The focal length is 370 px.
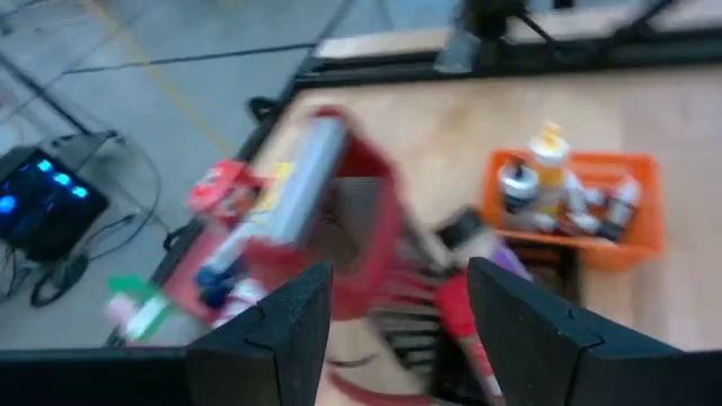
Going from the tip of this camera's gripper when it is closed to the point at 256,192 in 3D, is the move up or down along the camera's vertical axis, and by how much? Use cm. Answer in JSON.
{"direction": "up", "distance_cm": 3.7}

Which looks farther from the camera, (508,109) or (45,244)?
(45,244)

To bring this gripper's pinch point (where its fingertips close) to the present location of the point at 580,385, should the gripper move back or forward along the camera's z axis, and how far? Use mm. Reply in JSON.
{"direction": "back", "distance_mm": 51}

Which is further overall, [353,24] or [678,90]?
[353,24]

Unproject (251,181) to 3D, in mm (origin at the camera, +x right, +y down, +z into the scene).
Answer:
(-134, -31, 433)

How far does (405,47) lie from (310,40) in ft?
7.320

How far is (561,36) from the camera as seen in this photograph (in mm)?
557

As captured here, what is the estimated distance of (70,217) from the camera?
1.952 m

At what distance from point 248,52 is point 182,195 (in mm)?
1460

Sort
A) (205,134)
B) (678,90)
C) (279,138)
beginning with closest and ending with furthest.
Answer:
(678,90)
(279,138)
(205,134)

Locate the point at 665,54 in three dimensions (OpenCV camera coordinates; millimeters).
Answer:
(395, -200, 474)

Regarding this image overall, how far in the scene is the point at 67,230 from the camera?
6.384ft

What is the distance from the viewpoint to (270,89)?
2.373 metres

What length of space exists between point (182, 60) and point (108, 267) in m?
2.125

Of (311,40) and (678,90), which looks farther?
(311,40)

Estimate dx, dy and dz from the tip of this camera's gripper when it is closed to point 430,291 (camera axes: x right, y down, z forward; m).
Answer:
(0.043, 0.048, 0.180)

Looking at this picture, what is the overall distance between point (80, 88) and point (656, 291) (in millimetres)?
4381

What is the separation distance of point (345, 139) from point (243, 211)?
246 millimetres

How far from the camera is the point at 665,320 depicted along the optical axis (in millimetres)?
309

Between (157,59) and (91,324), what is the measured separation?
8.781 ft

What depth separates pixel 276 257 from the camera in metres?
0.179

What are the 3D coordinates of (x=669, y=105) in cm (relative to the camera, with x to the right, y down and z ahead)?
(37.5, -12.5, 44.3)

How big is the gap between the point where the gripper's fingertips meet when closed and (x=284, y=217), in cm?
9.0

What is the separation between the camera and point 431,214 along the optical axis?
0.451 m

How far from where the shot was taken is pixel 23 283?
6.122ft

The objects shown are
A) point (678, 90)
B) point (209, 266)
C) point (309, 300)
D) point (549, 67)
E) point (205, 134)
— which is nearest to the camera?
point (309, 300)

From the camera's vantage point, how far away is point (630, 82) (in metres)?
0.483
